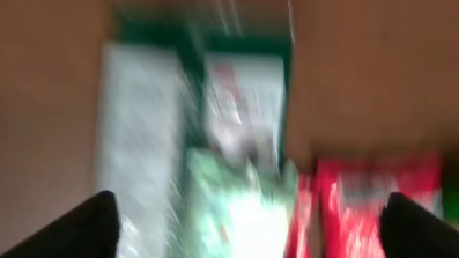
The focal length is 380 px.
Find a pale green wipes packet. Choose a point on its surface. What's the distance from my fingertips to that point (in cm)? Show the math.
Where the fingertips would meet: pixel (243, 213), depth ≈ 9.5 cm
Pale green wipes packet: pixel (237, 213), depth ≈ 24.8 cm
Forward = object depth - fingertip depth = 24.8 - 9.5 = 15.3 cm
Right of the fingertips ≈ -0.5 cm
Down from the fingertips ≈ 5.4 cm
Straight-line distance = √(forward² + right² + down²) = √(15.3² + (-0.5)² + 5.4²) = 16.2 cm
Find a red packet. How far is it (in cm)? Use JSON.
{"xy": [357, 183], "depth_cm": 27.4}
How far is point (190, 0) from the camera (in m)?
0.285
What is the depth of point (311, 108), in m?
0.302
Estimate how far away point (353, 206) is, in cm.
27.0
